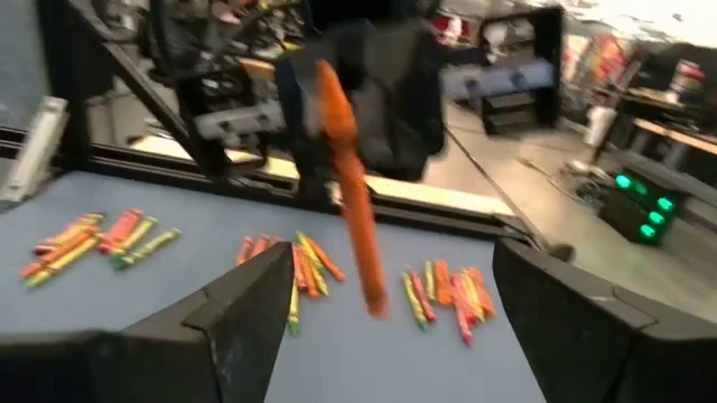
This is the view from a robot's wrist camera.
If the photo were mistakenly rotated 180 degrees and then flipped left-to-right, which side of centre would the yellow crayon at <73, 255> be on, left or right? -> left
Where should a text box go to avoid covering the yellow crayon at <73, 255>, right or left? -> right
